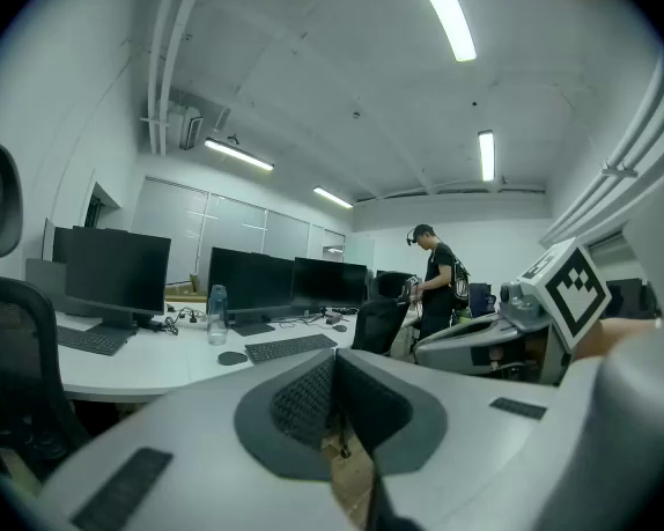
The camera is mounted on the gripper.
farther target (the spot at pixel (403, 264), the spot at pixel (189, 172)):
The spot at pixel (403, 264)
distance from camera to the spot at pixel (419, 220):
3.98m
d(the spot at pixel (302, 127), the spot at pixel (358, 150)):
1.15m
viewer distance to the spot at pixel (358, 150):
3.07m
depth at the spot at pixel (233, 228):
2.98m
